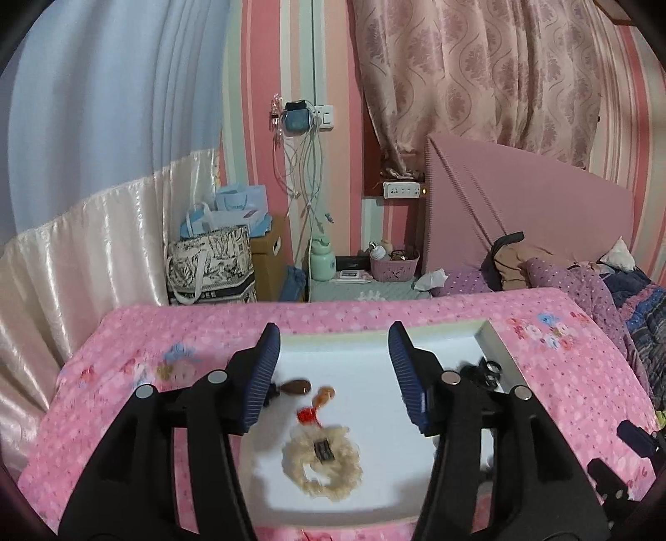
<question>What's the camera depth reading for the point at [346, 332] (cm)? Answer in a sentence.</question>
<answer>Its depth is about 32.8 centimeters.</answer>
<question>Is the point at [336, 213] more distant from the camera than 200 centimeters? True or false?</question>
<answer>false</answer>
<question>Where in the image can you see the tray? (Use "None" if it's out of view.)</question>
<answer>[495, 346]</answer>
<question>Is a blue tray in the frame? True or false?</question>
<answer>false</answer>
